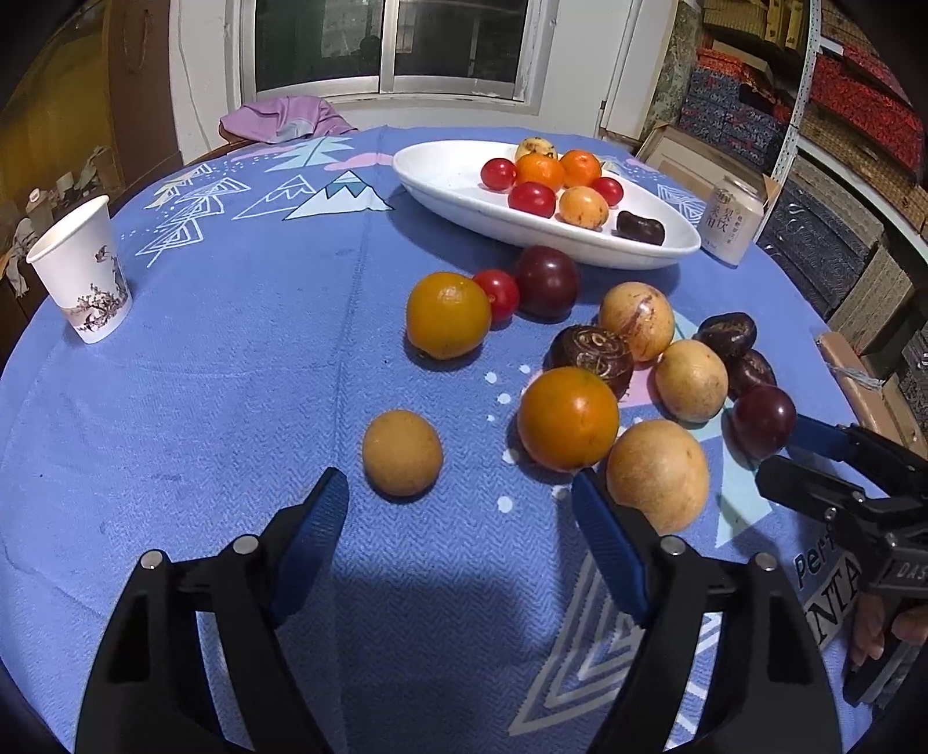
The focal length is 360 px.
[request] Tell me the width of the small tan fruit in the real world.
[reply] 2.7 centimetres
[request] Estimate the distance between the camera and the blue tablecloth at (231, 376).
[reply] 14.4 centimetres
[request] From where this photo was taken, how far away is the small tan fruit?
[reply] 10.8 centimetres
